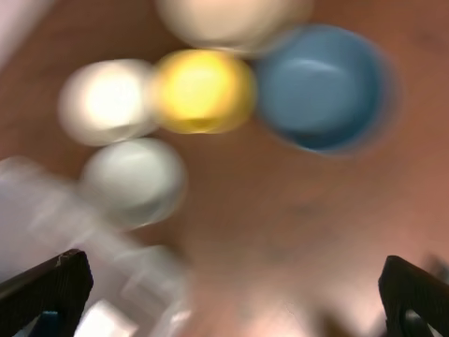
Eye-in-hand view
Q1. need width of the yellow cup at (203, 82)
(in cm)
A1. 15.3 cm, roughly.

